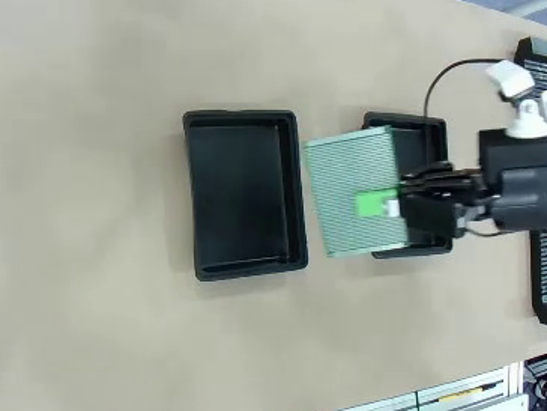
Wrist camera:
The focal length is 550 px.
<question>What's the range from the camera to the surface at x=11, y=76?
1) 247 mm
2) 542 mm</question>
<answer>2) 542 mm</answer>
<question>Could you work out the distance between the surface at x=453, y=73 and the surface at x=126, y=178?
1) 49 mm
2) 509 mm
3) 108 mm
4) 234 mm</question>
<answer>2) 509 mm</answer>
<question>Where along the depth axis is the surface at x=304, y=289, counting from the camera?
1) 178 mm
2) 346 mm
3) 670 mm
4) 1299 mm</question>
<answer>3) 670 mm</answer>
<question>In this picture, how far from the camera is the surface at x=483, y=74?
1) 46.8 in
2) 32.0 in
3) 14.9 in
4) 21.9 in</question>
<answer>2) 32.0 in</answer>
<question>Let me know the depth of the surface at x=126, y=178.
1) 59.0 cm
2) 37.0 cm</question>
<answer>1) 59.0 cm</answer>
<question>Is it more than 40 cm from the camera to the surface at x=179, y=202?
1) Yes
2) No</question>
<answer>1) Yes</answer>
